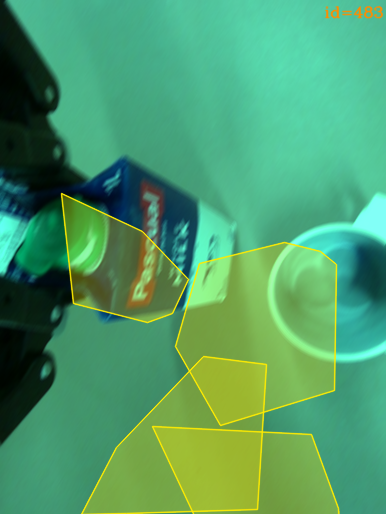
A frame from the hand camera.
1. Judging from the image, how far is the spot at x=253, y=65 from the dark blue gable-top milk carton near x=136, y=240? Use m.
0.266m
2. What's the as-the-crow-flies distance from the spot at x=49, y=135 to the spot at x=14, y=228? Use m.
0.046m
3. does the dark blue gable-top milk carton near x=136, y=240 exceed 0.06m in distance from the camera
Yep
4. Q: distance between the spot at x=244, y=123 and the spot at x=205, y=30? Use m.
0.114m
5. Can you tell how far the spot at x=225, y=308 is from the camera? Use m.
0.315m
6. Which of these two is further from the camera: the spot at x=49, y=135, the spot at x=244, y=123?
The spot at x=244, y=123
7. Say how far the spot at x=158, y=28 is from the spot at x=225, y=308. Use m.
0.318m
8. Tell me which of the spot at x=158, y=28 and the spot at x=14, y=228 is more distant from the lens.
The spot at x=158, y=28
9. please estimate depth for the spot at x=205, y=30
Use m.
0.324m
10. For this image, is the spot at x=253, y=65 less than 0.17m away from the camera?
Nope
